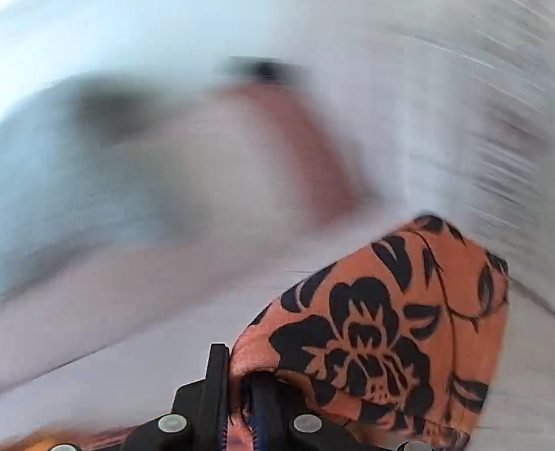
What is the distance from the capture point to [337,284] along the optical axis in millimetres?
129

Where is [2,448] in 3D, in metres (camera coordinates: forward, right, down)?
(0.318, -0.384, 0.316)

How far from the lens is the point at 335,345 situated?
116 mm

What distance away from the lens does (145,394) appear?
1.294 feet

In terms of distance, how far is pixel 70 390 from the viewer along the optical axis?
16.82 inches

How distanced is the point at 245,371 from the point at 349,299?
4.8 cm

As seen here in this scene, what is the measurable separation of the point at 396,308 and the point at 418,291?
0.015 m

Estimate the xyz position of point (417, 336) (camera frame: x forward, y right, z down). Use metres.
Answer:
(0.136, 0.059, 0.044)

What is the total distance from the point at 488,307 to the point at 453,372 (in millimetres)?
42

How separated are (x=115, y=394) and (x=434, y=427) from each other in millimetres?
421

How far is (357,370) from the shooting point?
4.54 inches

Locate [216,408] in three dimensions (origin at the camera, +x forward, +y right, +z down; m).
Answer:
(0.085, -0.015, 0.049)

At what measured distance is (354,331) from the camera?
0.122 m

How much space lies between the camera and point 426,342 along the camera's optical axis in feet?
0.448

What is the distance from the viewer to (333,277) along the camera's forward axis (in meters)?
0.131

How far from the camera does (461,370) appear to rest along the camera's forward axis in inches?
5.54

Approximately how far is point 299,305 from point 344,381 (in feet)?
0.101
